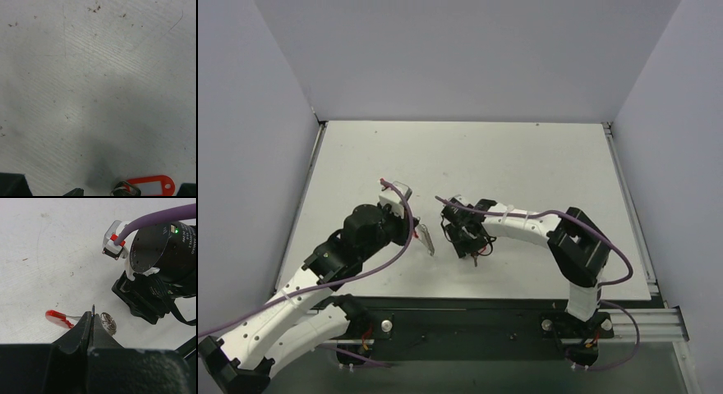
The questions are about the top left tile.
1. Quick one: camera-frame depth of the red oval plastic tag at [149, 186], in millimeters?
147
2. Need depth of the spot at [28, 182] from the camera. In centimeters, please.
16
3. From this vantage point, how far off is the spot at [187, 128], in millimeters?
134
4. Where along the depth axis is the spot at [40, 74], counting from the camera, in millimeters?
141
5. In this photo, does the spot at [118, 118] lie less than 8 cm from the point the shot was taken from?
no
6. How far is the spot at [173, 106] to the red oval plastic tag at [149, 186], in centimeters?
8
